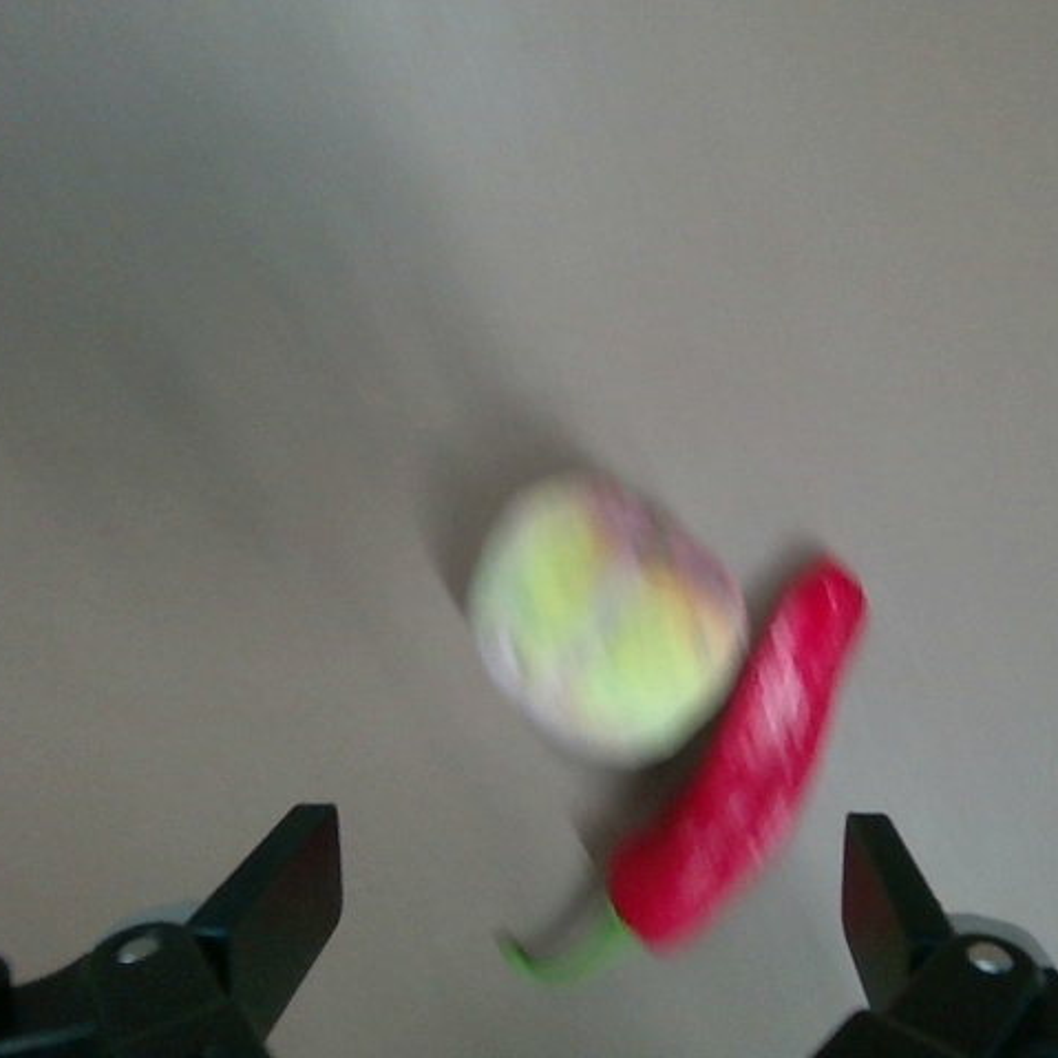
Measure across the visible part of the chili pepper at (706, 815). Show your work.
Actual span ≈ 15.6 cm
Opposite edges: (578, 977), (865, 615)
Span in pixels = √((865 - 578)² + (977 - 615)²) = 462 px
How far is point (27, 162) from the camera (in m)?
0.24
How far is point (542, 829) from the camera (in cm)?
28.2
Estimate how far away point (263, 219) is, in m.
0.25
